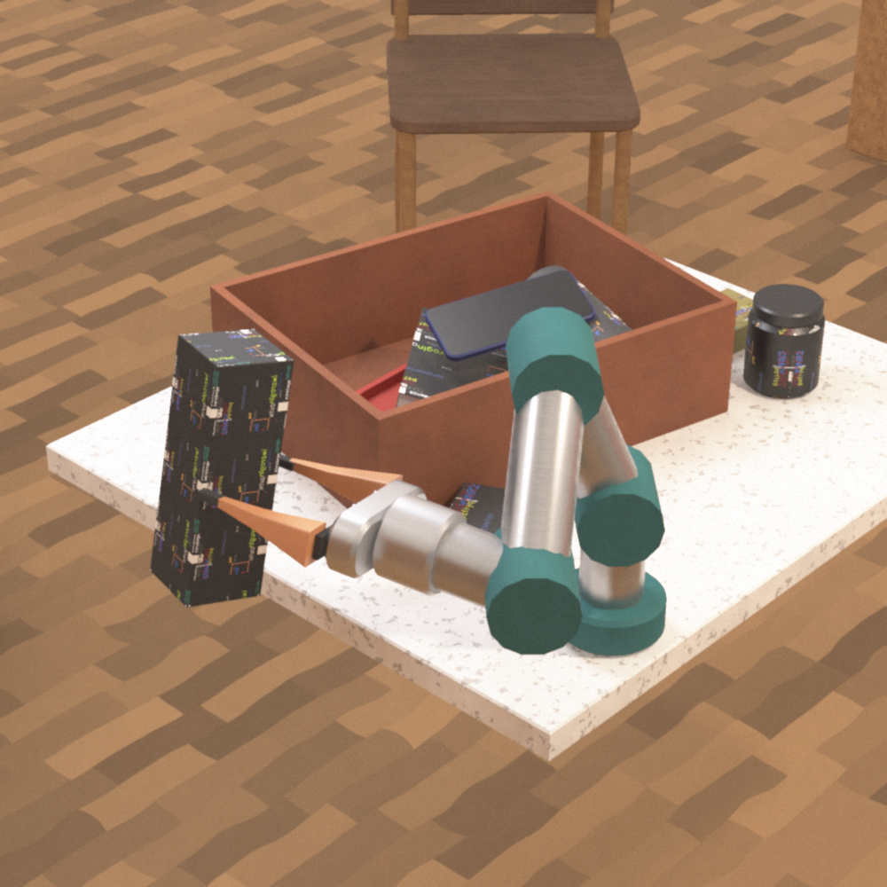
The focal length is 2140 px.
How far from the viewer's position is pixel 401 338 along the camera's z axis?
7.192 feet

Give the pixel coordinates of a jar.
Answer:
(784, 341)

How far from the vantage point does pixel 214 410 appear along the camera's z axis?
162.7 cm

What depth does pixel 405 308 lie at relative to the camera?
2.178 meters

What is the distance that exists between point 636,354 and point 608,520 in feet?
1.081

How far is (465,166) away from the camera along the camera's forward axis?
466.8 cm

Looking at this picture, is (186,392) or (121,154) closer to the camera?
(186,392)

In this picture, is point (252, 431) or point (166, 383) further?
point (166, 383)

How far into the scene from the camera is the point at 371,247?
2.118 meters

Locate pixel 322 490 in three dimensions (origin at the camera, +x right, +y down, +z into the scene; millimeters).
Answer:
(-110, 43, 1953)

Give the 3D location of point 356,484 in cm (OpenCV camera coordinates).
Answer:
(-6.9, 3.3, 169.6)

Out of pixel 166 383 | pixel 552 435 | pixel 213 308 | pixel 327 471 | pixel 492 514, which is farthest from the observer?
pixel 166 383

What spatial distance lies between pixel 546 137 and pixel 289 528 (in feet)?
10.876

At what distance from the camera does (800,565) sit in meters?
1.874

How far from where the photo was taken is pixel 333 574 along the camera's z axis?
1.839m

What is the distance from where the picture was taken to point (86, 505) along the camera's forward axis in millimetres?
3496

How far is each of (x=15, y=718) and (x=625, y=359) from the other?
1.387 metres

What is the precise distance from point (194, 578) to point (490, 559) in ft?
0.833
